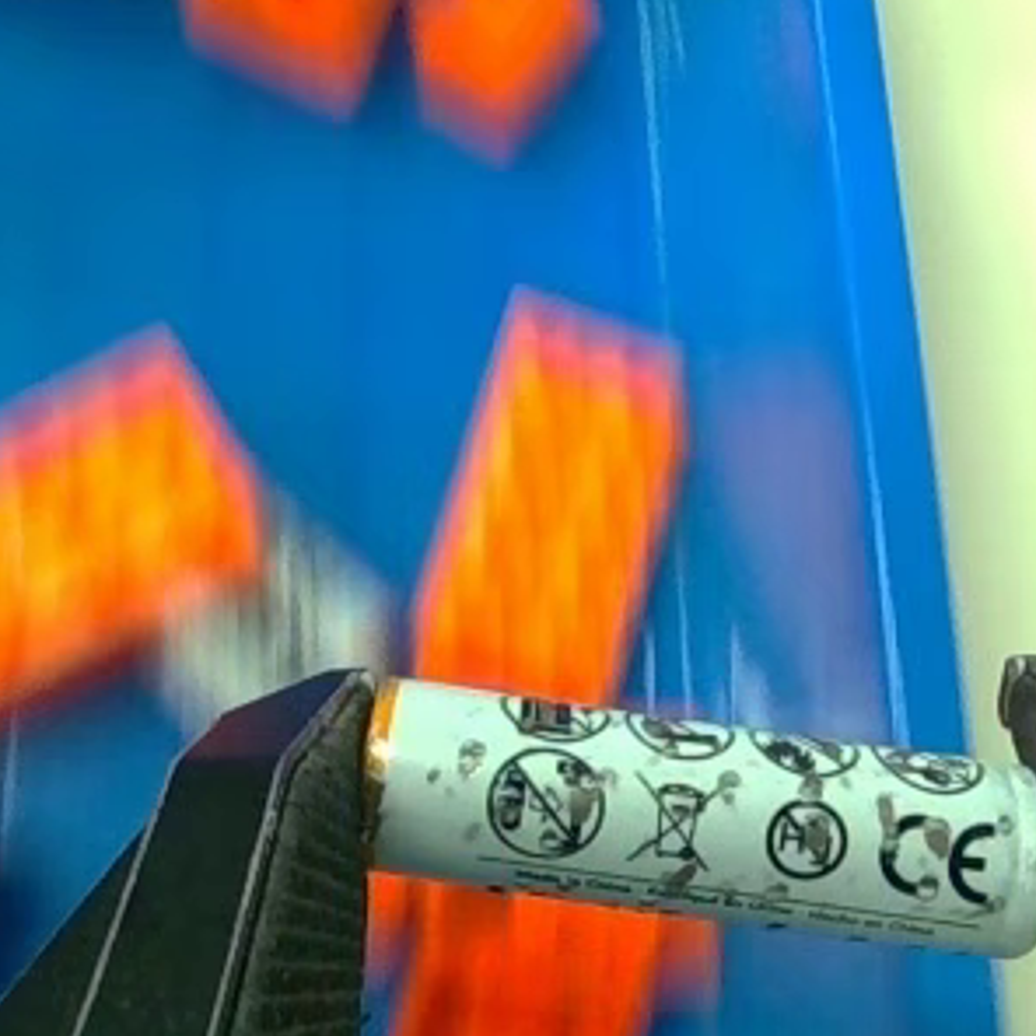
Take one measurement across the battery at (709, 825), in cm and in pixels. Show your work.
Physical span: about 1.3 cm
Edges: (697, 914), (724, 727)
Apparent span = sqrt((724 - 697)^2 + (914 - 727)^2) = 189 px
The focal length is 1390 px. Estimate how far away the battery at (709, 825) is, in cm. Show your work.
Depth = focal length * physical span / apparent span = 1390 * 1.3 / 189 = 9.6 cm
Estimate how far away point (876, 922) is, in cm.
9.3
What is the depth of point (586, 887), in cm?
9.4
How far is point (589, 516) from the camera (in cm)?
21.6
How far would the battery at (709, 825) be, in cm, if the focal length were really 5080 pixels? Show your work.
Depth = focal length * physical span / apparent span = 5080 * 1.3 / 189 = 34.9 cm
